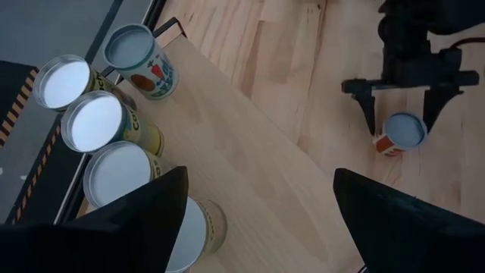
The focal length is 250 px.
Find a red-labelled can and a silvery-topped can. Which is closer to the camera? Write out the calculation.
Red-labelled can: at (402, 135), depth ≈ 39.7 cm
Silvery-topped can: at (133, 54), depth ≈ 29.0 cm
Compare the depths: 29.0 < 39.7
Answer: silvery-topped can
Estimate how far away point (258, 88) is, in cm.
50.6
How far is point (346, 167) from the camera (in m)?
0.441
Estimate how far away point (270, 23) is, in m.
0.552
